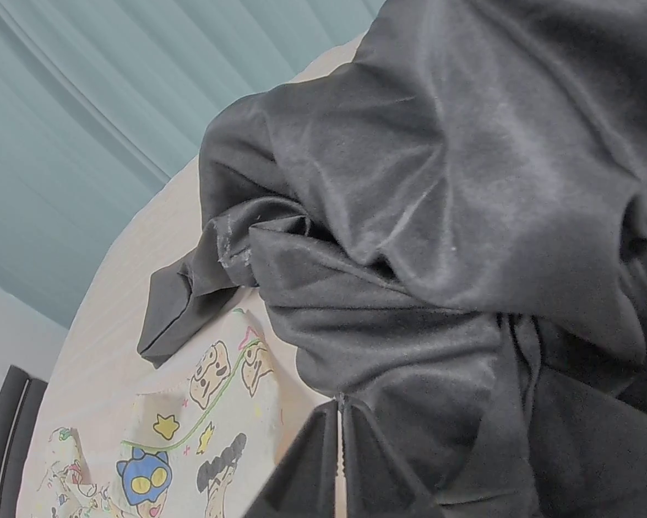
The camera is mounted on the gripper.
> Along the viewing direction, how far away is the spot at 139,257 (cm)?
about 58.5 centimeters
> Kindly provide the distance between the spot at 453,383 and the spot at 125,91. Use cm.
about 145.9 centimeters
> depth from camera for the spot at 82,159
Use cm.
about 108.0 centimeters
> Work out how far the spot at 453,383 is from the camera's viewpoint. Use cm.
about 8.1 centimeters
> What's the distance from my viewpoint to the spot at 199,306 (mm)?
about 206 millimeters
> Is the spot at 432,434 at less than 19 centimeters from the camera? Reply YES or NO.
YES
